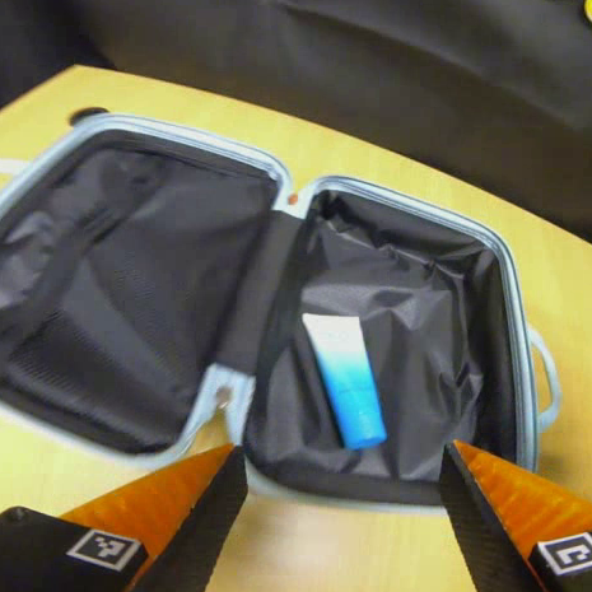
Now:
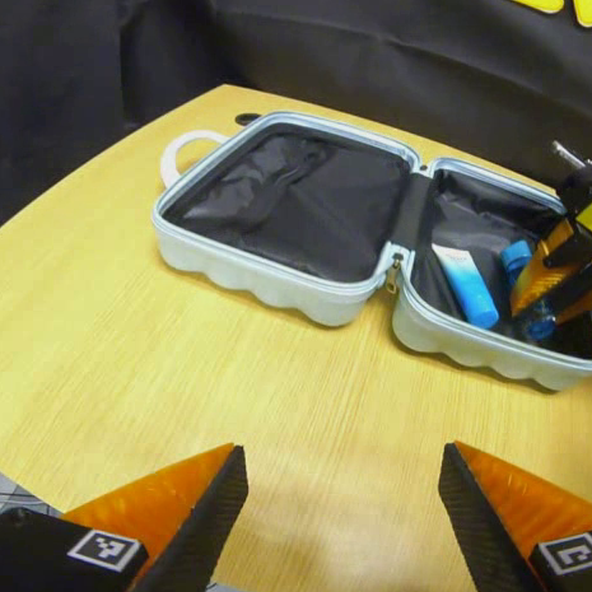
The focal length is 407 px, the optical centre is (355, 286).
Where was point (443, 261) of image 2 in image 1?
[318, 346]
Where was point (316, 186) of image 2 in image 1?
[133, 238]
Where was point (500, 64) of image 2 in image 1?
[427, 34]
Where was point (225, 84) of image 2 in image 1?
[77, 65]
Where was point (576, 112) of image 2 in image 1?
[522, 101]
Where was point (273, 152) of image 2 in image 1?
[87, 179]
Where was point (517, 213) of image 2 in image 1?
[432, 246]
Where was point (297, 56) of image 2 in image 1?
[160, 27]
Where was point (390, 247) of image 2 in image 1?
[217, 367]
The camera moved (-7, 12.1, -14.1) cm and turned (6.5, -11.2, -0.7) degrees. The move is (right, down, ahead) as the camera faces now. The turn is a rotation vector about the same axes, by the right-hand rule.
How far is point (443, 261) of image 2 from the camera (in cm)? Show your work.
In image 1: (318, 346)
Lens distortion: too large to triangulate
Estimated depth ≈ 45.6 cm
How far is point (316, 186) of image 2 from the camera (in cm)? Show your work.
In image 1: (133, 238)
Lens distortion: too large to triangulate
Estimated depth ≈ 45.3 cm
